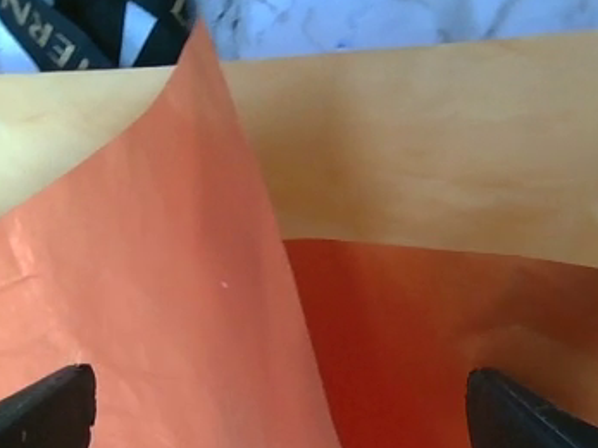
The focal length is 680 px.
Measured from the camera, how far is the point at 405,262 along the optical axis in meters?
0.15

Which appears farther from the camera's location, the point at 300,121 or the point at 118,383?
the point at 118,383

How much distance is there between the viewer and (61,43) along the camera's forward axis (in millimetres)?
218

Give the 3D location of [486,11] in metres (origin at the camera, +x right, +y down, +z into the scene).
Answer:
(0.053, -0.060, 0.197)

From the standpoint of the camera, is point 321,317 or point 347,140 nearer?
point 321,317

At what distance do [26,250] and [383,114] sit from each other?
128 millimetres

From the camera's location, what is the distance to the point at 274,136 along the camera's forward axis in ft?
0.71

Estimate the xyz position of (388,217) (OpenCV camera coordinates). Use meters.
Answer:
(0.029, -0.002, 0.220)

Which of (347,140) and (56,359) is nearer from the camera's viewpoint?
(347,140)

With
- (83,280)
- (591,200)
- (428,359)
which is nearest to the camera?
(428,359)

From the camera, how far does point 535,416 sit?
4.18 inches

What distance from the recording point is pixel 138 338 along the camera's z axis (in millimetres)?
227

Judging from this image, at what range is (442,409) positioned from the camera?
0.16m

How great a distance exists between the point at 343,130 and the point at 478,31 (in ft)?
0.16

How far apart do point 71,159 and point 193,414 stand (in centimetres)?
9.9

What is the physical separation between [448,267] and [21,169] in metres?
0.17

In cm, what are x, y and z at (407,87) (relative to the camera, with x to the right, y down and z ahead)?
(3.2, -4.0, 20.4)

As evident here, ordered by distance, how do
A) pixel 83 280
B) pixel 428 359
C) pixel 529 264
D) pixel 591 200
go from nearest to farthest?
pixel 529 264 → pixel 428 359 → pixel 591 200 → pixel 83 280

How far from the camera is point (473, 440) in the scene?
5.50 inches

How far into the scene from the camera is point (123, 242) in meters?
0.22

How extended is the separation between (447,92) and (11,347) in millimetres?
174

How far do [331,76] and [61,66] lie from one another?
0.287 ft

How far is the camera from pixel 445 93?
0.20 meters
